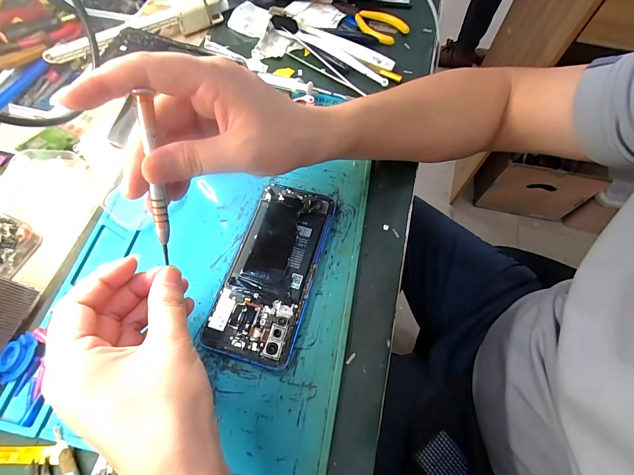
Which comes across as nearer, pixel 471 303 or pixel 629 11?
pixel 471 303

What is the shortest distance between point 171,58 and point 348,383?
0.803 ft

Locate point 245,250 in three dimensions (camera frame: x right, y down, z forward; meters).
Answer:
(-0.064, 0.011, 0.280)

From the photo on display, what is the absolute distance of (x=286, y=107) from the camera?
0.204m

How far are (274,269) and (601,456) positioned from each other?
26.5cm

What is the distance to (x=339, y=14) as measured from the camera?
42.8 cm

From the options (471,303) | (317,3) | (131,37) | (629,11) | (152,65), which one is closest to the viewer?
(152,65)

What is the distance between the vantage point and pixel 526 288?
19.11 inches

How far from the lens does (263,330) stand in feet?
0.821

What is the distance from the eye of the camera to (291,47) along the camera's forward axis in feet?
1.341

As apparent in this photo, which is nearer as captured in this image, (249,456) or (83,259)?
(249,456)

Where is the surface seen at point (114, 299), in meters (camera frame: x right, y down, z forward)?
(-0.133, 0.041, 0.205)

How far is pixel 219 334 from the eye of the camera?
0.819ft

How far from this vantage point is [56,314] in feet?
0.576

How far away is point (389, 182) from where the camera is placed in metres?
0.319

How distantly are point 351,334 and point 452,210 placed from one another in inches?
41.72

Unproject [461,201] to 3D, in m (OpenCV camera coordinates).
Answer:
(0.538, -0.134, 1.164)

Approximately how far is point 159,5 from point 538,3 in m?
0.865

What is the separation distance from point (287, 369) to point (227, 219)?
0.149m

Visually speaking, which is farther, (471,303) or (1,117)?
(471,303)

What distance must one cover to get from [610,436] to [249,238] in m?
0.302

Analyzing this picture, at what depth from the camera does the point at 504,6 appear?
118.3 centimetres

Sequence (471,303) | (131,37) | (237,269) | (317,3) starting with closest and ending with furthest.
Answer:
(237,269)
(131,37)
(317,3)
(471,303)
